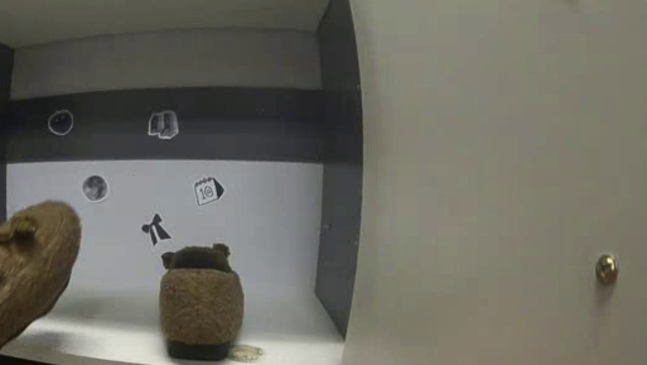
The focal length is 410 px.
The straight-line distance between the shelf at 104,347 and the shelved shoe at 201,303 is 10.6 cm.
The estimated depth of the shelved shoe at 201,303 from the camera is 29.8 cm.
The depth of the point at 382,344 is 24.4 cm.
